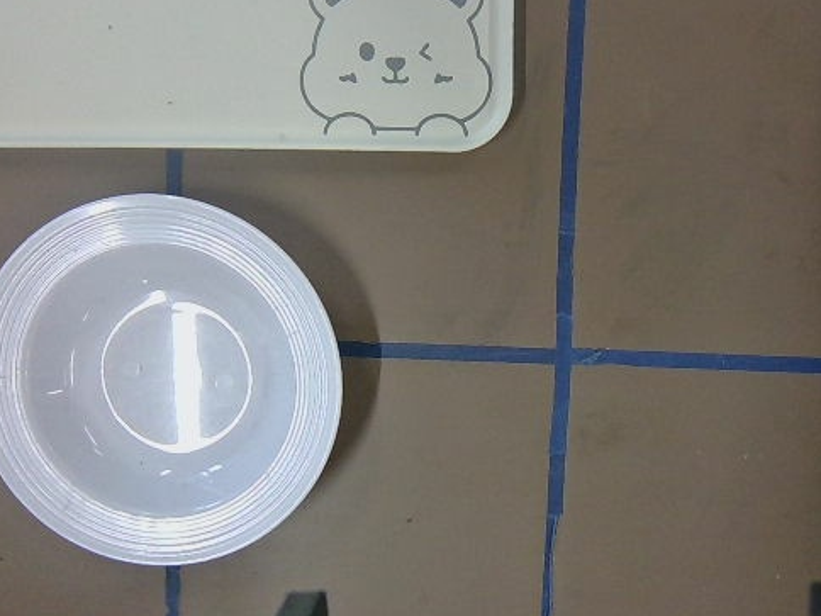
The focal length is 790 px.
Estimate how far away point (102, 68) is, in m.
0.479
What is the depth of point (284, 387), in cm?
48.2
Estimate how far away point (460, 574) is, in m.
0.508
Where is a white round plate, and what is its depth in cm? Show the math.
Location: (156, 358)
Opposite edges: (156, 196), (156, 564)
Apparent size = 564 - 196 = 368 px
Physical size ≈ 22.1 cm
Depth = focal length · physical size / apparent size = 790 · 22.1 / 368 = 47.4 cm
